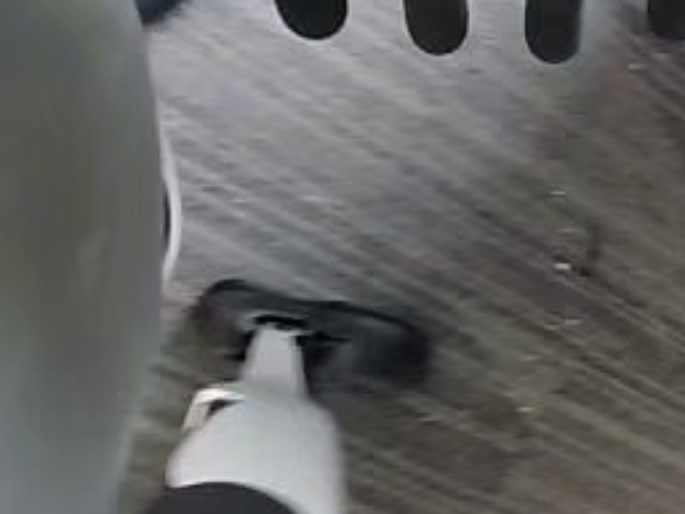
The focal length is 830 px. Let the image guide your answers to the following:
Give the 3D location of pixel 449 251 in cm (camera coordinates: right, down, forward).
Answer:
(8.5, -0.5, 67.7)

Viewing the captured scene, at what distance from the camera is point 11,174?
22.6cm

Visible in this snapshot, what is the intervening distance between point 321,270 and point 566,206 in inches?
8.02

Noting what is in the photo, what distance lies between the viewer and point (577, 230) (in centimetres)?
67.3

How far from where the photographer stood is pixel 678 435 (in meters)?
0.74

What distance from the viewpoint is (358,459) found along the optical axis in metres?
0.73

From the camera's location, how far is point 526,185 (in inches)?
26.02

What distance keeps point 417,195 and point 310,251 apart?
0.305ft

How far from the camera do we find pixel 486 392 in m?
0.72

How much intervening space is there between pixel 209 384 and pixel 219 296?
8.0 cm

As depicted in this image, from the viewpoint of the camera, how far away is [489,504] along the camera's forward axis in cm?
75.0

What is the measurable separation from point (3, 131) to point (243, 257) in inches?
17.71

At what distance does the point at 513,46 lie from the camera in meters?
0.63

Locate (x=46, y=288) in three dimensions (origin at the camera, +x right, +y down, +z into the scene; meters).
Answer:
(-0.070, 0.007, 0.233)

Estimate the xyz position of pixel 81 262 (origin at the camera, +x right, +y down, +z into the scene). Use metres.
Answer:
(-0.066, 0.001, 0.248)

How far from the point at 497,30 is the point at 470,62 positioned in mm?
32

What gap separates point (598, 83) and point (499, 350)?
0.789ft

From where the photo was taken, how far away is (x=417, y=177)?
0.66 metres
